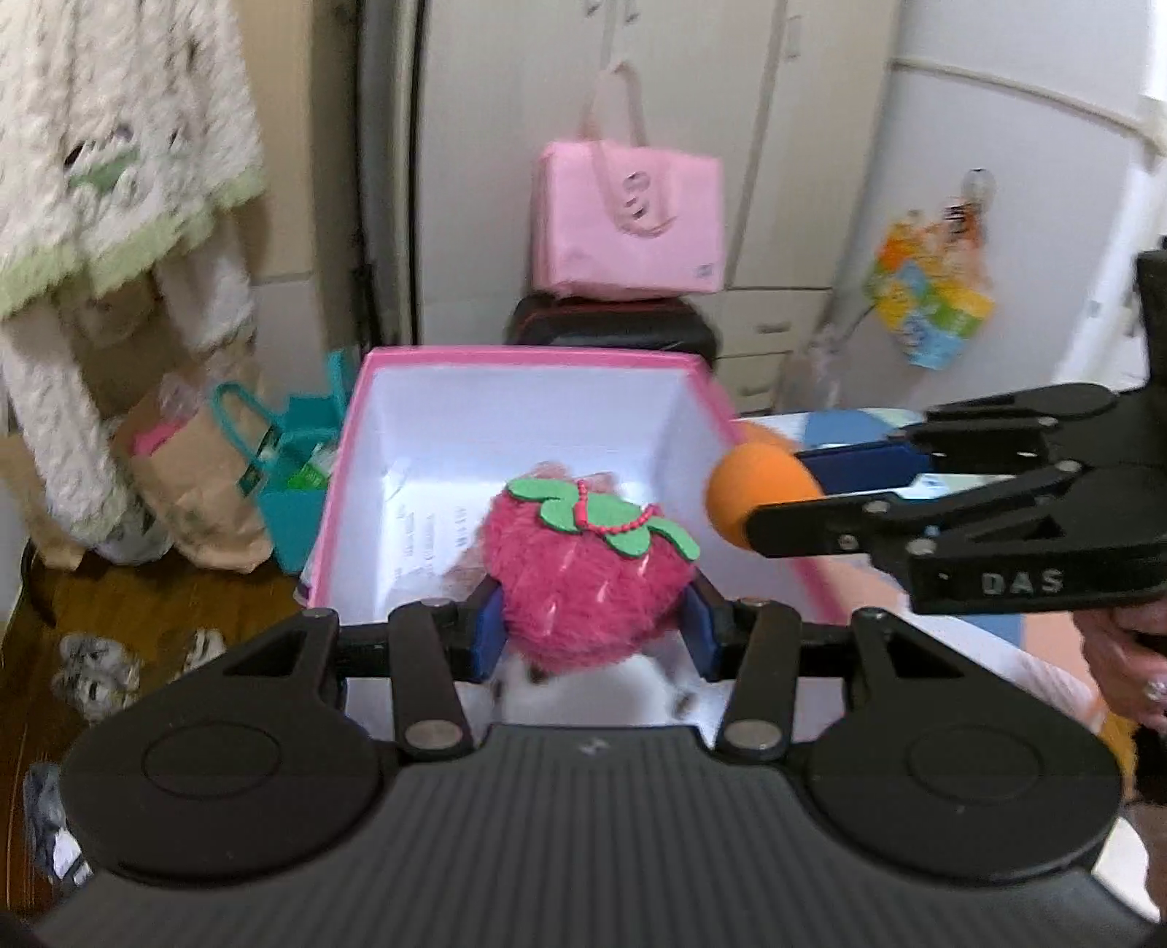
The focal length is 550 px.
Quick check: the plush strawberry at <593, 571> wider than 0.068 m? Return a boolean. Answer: false
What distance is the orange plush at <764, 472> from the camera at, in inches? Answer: The orange plush at <764, 472> sits about 7.1 in away.
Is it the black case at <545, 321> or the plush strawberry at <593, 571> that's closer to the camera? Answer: The plush strawberry is the nearer one.
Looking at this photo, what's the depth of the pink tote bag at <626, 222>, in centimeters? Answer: That's 85.7 cm.
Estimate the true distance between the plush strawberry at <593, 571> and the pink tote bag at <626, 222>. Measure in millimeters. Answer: It's about 835 mm.
